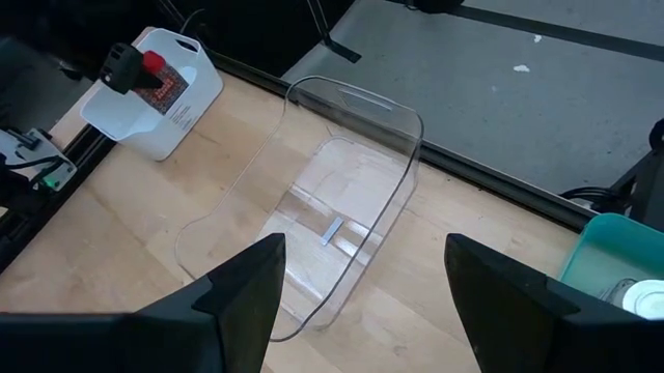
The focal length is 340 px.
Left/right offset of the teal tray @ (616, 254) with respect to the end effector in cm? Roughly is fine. Right by 26 cm.
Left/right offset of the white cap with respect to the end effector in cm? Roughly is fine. Right by 20 cm.
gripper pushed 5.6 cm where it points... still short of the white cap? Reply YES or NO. YES.
